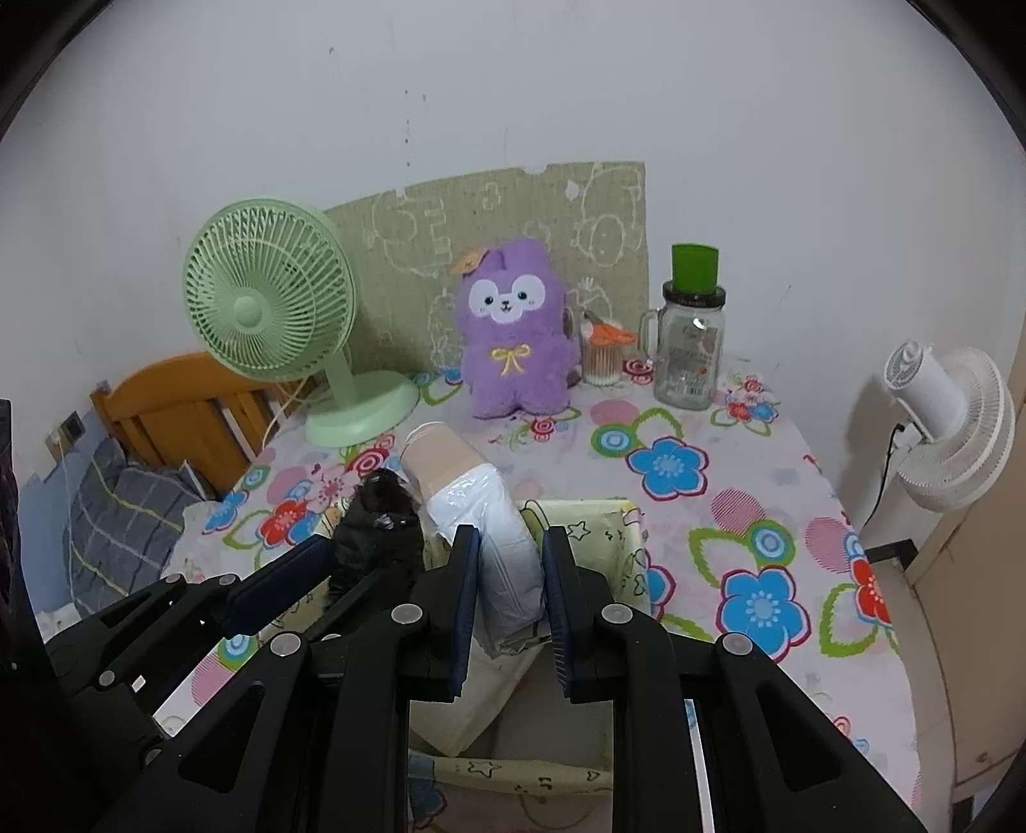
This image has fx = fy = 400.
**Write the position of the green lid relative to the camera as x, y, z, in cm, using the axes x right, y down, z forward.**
18.9, -17.6, 34.0

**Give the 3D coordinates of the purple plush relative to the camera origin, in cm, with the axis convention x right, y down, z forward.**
1.0, -9.4, 43.2

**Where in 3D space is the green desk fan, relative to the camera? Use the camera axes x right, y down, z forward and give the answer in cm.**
-22.9, -14.7, 30.5

